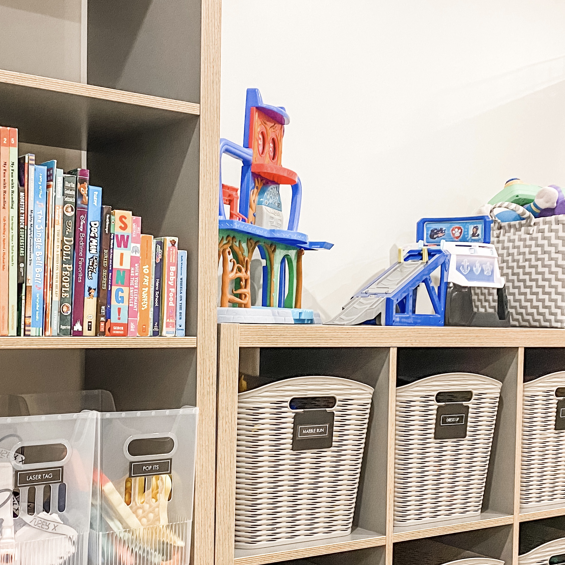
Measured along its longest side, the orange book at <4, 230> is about 0.27 m.
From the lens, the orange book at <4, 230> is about 1.79 m away.
